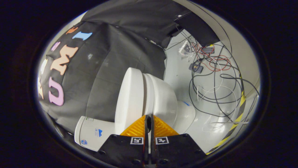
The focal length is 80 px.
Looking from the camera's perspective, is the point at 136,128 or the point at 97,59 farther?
the point at 97,59

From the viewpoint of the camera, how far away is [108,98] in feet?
2.098

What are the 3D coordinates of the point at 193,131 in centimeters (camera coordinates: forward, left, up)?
(32.3, -24.7, -29.4)

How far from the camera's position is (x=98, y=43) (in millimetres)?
559

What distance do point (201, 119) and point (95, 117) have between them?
0.848 meters

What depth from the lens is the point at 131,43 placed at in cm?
77.7

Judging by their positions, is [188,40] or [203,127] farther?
[188,40]

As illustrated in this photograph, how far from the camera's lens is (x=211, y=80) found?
1.149 ft

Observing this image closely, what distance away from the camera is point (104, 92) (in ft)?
2.040

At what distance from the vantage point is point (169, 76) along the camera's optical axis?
30.62 inches

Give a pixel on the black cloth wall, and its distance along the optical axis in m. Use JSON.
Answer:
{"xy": [104, 58], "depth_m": 0.624}

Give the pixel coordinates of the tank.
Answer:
(93, 135)

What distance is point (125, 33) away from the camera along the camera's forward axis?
726 millimetres

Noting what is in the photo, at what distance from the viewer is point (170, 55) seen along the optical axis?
2.829 feet

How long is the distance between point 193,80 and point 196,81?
24 mm

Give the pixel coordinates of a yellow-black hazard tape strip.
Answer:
(235, 123)

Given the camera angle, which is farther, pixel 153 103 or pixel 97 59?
pixel 97 59

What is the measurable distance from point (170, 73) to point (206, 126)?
650mm

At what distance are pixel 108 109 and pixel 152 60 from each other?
0.816 metres

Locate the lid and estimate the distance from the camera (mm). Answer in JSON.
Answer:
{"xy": [129, 98], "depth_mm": 143}

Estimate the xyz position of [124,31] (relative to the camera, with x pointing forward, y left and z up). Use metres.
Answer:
(0.719, 0.362, 0.856)

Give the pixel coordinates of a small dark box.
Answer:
[196, 68]
